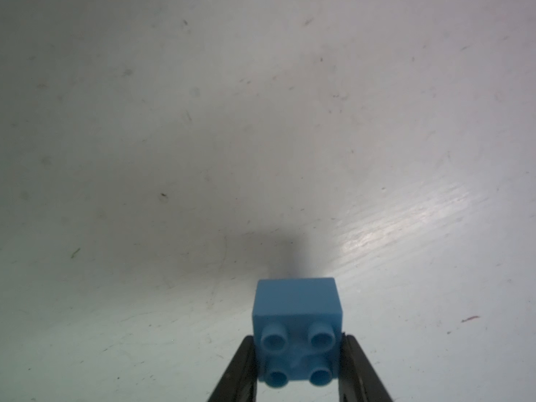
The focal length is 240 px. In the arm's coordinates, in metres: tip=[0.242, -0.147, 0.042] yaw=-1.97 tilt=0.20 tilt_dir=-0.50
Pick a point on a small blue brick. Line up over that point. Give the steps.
Small blue brick: pixel (297, 319)
Spot straight below the gripper: (301, 348)
Error right in the image ≈ -0.002 m
Error up in the image ≈ 0.018 m
Image right, in the arm's axes = (cos(yaw), sin(yaw)) = (cos(-1.97), sin(-1.97)) = (-0.389, -0.921)
Image up, in the arm's axes = (-sin(yaw), cos(yaw)) = (0.921, -0.389)
Move = error right × image right + error up × image up = -0.002 × (-0.389, -0.921) + 0.018 × (0.921, -0.389) = (0.017, -0.005) m
Target = tip + move = (0.242, -0.147) + (0.017, -0.005) = (0.259, -0.152) m
Distance to move = √(0.017² + (-0.005)²) = 0.018 m
Lined up before moving (within 0.02 m)? 0.018 < 0.02, so yes
